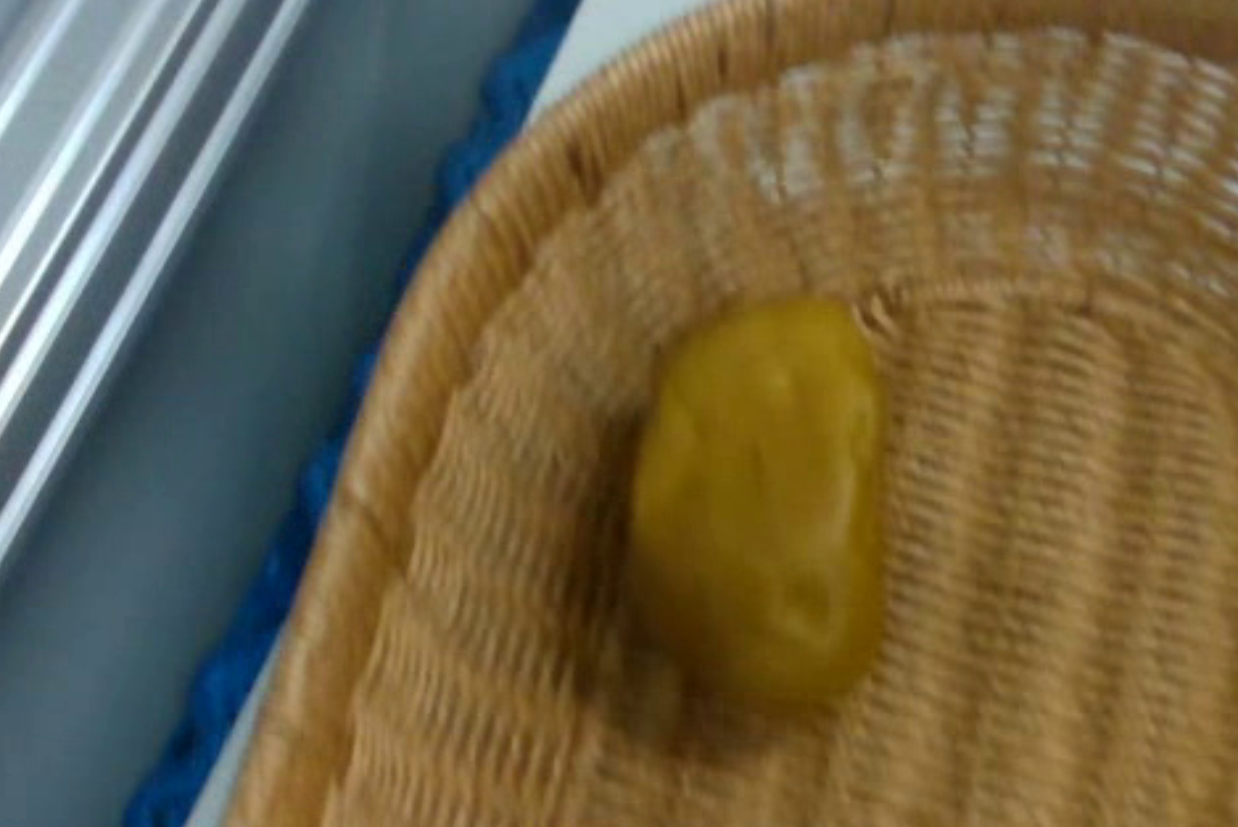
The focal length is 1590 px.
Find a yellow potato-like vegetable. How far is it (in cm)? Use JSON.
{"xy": [761, 503], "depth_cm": 33.3}
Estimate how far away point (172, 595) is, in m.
0.740
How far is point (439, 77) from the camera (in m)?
0.866
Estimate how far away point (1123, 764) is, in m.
0.357
